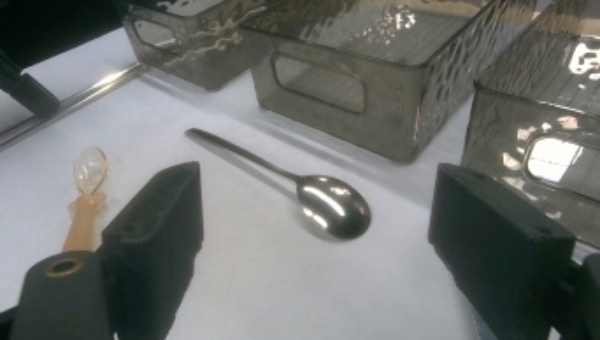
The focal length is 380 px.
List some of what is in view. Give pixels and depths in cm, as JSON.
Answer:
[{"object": "metal spoon", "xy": [332, 205], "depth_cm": 23.7}, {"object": "wooden handle", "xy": [81, 228], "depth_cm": 24.5}]

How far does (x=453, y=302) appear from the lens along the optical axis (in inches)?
7.67

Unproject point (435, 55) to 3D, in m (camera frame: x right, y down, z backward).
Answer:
(0.080, -0.068, -0.228)

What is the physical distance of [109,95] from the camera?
0.39 m

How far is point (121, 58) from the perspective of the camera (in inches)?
17.99

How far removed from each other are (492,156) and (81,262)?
0.686 feet

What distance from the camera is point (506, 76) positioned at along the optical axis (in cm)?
23.4

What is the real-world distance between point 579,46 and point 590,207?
237mm

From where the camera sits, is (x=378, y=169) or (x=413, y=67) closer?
(x=413, y=67)

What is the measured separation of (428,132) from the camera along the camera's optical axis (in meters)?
0.27

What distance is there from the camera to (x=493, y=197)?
0.08 meters

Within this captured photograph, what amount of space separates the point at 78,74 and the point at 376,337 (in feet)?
1.43

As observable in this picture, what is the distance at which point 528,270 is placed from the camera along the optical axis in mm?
69

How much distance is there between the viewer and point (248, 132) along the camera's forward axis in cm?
31.7

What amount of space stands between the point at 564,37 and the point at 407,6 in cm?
18.4

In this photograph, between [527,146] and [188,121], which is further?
[188,121]

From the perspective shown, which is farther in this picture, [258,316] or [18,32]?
[18,32]

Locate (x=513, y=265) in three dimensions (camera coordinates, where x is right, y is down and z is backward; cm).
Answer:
(3.9, 1.8, -7.2)
